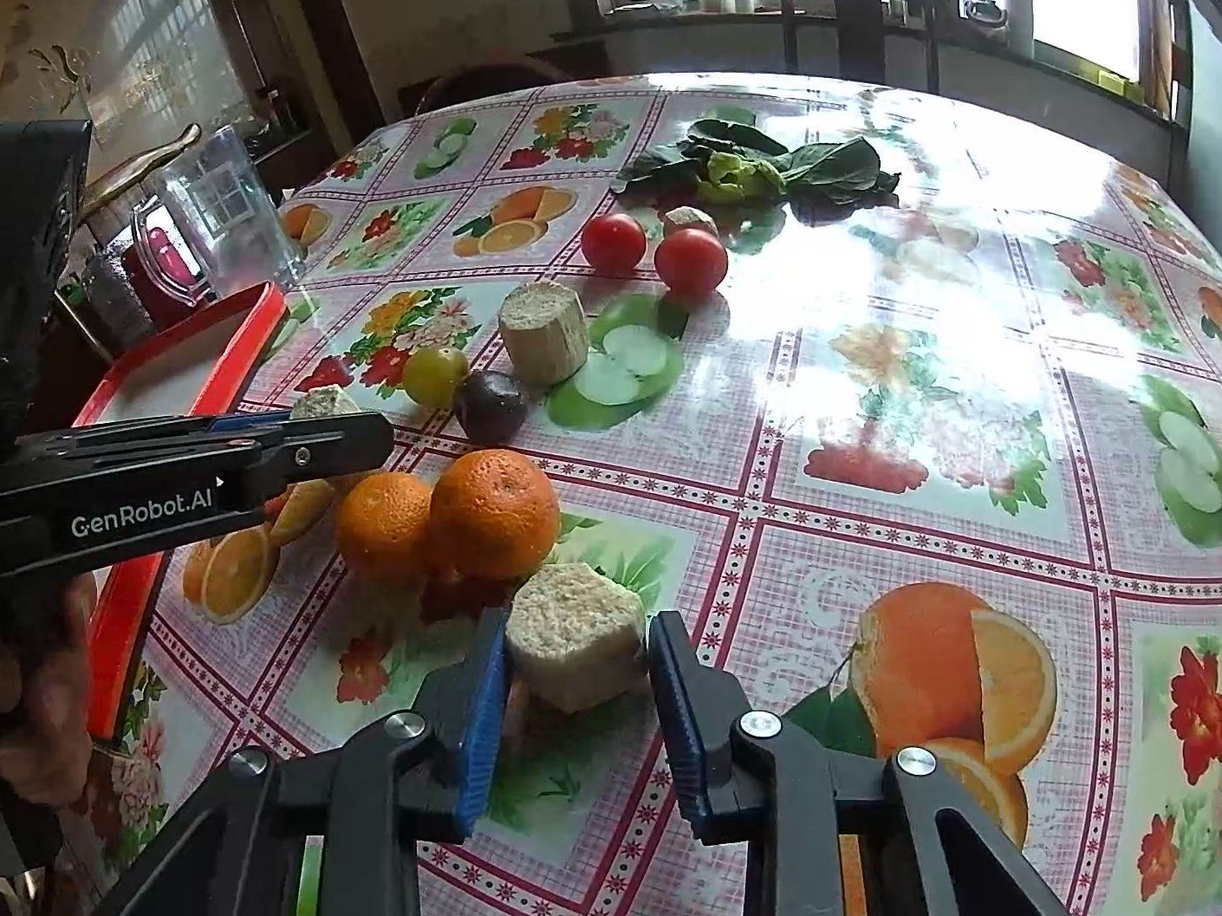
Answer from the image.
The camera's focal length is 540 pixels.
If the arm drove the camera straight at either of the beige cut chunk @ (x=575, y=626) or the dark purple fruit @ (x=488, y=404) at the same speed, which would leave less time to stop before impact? the beige cut chunk
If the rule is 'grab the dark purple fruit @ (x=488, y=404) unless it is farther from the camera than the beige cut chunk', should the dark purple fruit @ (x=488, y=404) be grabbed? no
